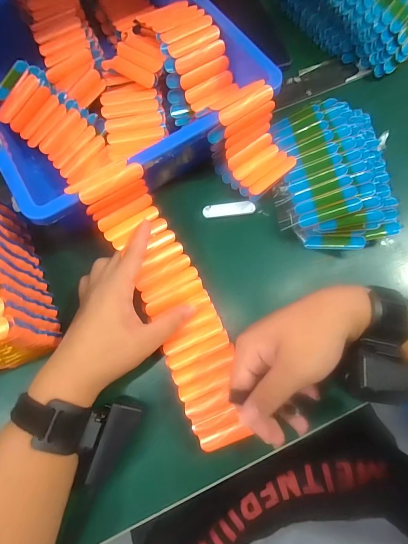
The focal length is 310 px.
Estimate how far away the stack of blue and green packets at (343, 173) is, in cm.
35.1
